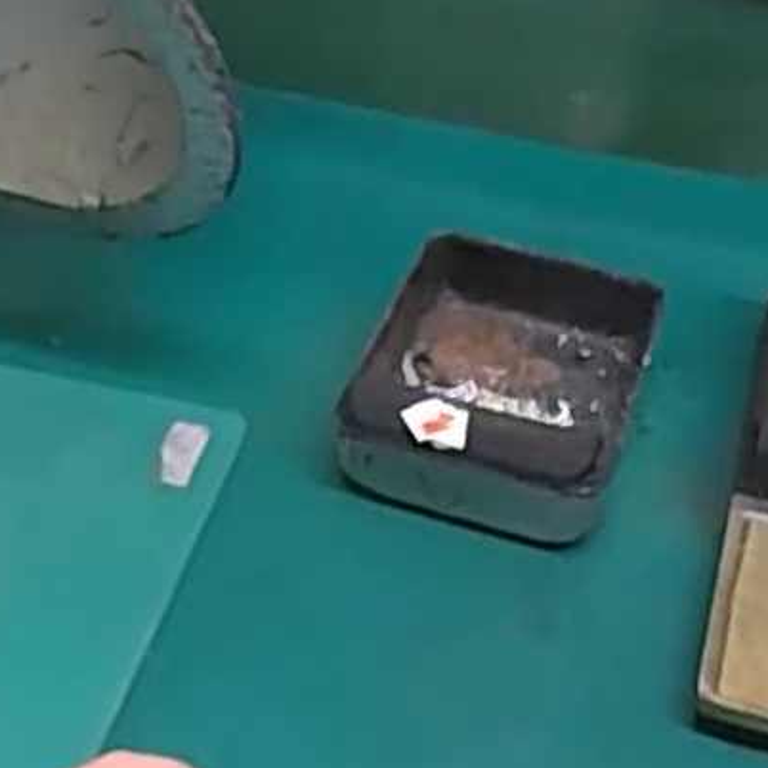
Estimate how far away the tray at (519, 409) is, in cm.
40.4
